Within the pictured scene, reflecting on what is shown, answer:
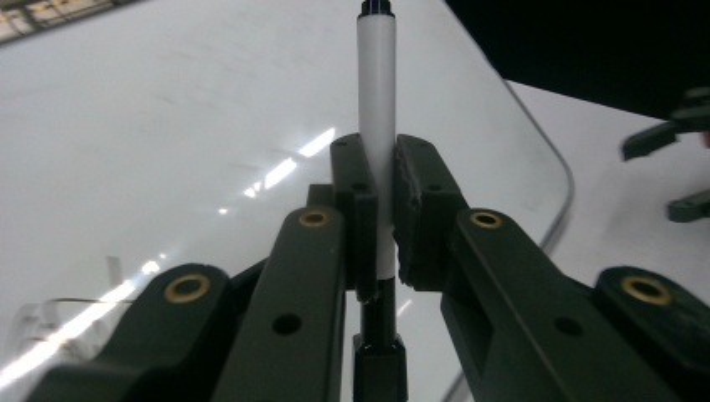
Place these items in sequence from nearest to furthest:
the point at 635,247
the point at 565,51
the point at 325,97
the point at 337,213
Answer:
the point at 337,213 < the point at 325,97 < the point at 635,247 < the point at 565,51

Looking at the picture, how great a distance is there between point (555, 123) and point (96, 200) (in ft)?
1.58

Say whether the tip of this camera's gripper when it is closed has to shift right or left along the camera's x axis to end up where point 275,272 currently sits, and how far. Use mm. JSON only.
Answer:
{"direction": "left", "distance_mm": 19}

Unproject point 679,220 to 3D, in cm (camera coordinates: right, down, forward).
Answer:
(24.0, 1.4, 26.8)

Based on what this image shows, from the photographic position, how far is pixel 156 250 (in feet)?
0.58

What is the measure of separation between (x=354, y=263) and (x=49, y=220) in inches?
6.11

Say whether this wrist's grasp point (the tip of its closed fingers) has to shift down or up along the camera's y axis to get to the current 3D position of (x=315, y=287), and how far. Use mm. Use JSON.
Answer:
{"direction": "down", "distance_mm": 19}

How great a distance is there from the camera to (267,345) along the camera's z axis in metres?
0.05

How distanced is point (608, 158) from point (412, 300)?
1.055 ft

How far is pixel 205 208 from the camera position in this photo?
19.0 cm

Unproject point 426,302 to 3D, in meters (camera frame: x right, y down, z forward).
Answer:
(0.045, 0.064, 0.231)

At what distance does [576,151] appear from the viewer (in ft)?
1.36

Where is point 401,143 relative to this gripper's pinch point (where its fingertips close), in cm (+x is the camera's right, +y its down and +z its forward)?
(0.9, -1.3, 0.3)

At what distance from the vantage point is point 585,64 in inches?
24.21

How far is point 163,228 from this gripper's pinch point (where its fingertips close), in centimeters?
12.4

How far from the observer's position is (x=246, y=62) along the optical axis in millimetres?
223

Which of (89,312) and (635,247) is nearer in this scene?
(89,312)

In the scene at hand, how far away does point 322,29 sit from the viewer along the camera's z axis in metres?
0.26

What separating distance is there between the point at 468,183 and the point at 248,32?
0.18m

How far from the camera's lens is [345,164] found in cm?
9.9

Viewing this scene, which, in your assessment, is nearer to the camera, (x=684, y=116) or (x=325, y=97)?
(x=325, y=97)

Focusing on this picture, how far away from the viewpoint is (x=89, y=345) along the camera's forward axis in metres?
0.15

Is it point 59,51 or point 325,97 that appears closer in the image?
point 59,51

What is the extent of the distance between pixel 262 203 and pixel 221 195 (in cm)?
2.2

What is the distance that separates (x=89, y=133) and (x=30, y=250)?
0.195 feet

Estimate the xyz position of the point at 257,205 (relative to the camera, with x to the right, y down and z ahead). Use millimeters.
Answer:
(-55, 2, 202)

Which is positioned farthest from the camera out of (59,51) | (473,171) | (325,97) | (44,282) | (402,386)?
(473,171)
